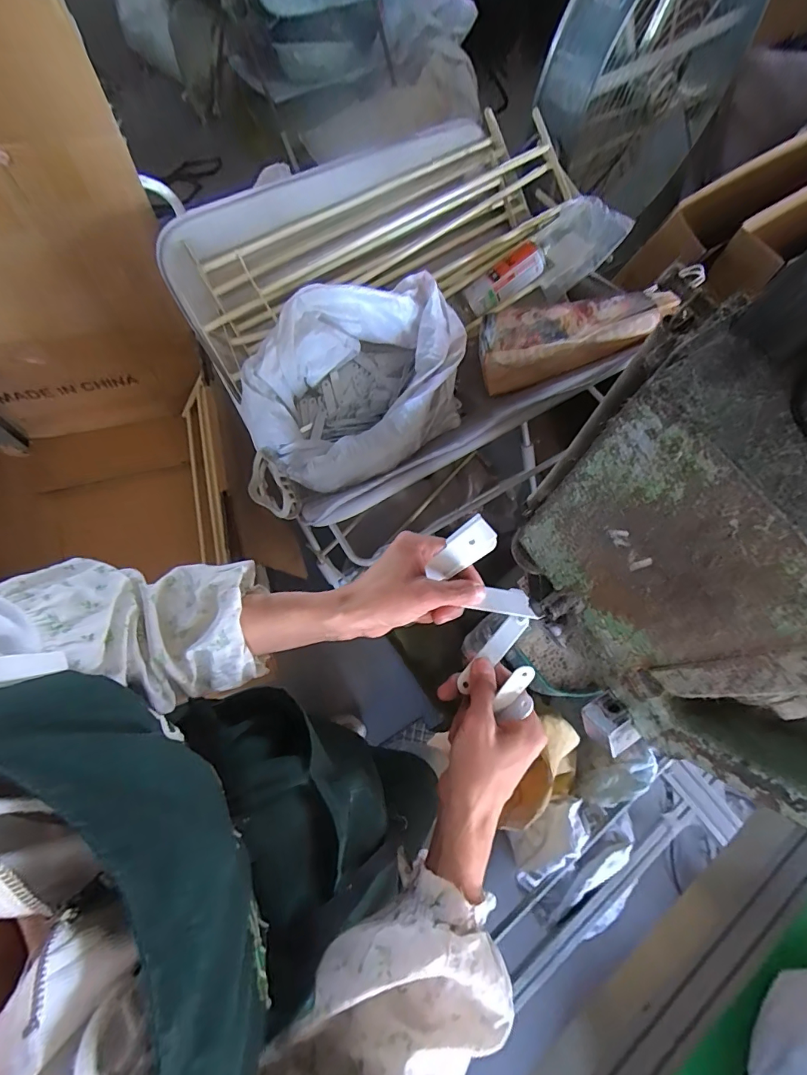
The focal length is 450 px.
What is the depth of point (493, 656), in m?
0.382
